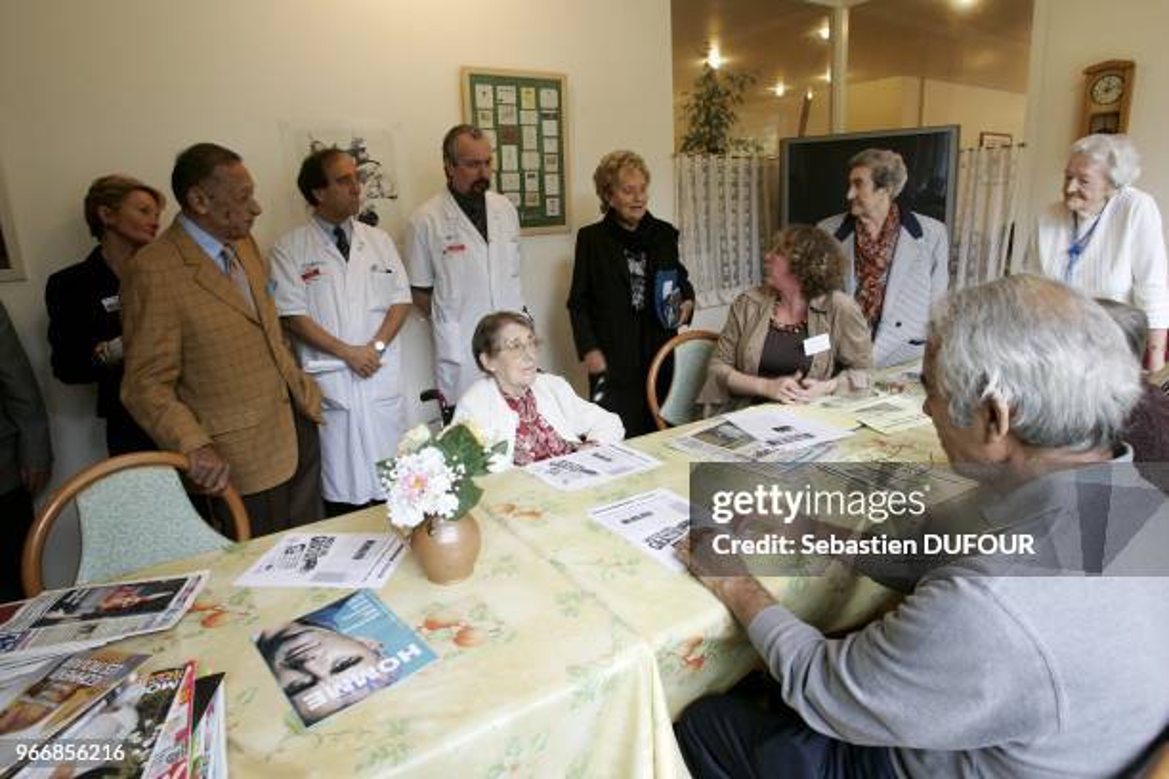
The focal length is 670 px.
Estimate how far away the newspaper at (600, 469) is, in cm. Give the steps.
Opposite edges: (524, 470), (659, 461)
Real size ~ 33.9 cm
Size in the image = sqrt((659 - 524)**2 + (470 - 461)**2) = 135 px
Distance from the camera = focal length * real size / size in the image = 670 * 33.9 / 135 = 168.2 cm
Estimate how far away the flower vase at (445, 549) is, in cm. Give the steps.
Opposite edges: (410, 546), (480, 546)
Real size ~ 12.1 cm
Size in the image = 480 - 410 = 70 px
Distance from the camera = focal length * real size / size in the image = 670 * 12.1 / 70 = 115.8 cm
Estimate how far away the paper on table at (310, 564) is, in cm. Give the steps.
Opposite edges: (236, 582), (405, 543)
Real size ~ 32.8 cm
Size in the image = sqrt((405 - 236)**2 + (582 - 543)**2) = 173 px
Distance from the camera = focal length * real size / size in the image = 670 * 32.8 / 173 = 127.0 cm
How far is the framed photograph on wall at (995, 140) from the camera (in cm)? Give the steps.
Opposite edges: (978, 139), (1013, 139)
Real size ~ 22.3 cm
Size in the image = 1013 - 978 = 35 px
Distance from the camera = focal length * real size / size in the image = 670 * 22.3 / 35 = 426.9 cm
